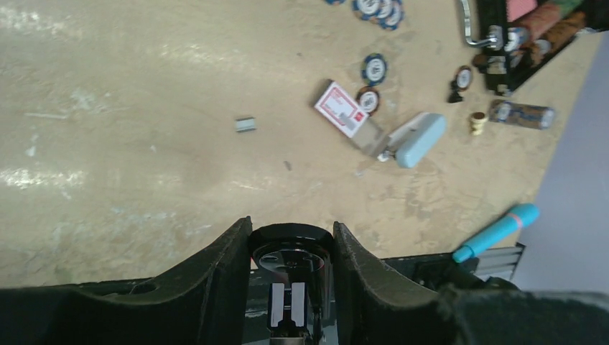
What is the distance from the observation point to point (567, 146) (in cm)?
69.5

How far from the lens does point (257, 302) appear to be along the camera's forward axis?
41.2cm

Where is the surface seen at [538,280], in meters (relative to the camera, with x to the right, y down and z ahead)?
(0.551, 0.253, 0.732)

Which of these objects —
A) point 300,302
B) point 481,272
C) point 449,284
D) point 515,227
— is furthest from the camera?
point 481,272

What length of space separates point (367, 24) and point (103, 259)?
1.257ft

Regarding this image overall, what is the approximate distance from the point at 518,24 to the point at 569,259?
1.792 ft

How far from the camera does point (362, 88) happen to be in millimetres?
388

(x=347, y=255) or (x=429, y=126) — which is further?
(x=429, y=126)

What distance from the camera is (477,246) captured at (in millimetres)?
616

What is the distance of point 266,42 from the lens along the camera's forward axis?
12.38 inches

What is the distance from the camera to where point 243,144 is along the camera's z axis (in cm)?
33.7

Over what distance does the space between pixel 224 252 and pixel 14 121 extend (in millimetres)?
257

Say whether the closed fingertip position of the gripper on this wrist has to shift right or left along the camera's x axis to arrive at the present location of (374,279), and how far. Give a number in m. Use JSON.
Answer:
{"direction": "right", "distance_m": 0.025}

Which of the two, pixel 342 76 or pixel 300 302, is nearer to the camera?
pixel 300 302

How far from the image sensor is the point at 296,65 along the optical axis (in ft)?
1.107

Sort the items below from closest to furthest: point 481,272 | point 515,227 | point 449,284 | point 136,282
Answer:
point 136,282
point 449,284
point 515,227
point 481,272

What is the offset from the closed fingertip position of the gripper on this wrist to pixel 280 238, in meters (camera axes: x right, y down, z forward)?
(-0.004, 0.001, -0.024)

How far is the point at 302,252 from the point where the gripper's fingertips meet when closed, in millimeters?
23

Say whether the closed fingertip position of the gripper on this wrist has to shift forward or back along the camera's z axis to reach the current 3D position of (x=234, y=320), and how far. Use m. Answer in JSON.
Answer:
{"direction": "back", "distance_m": 0.051}

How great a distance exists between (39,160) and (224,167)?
0.509ft

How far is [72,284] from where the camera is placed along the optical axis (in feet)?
0.975

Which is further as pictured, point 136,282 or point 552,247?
point 552,247

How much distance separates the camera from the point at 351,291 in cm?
7.7

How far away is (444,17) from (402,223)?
31.1 cm

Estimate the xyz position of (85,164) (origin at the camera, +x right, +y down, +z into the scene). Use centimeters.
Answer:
(-19.9, -0.9, 27.1)

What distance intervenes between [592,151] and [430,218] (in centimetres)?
43.1

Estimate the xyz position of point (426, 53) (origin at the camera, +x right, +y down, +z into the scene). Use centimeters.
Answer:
(16.2, -16.8, 42.3)
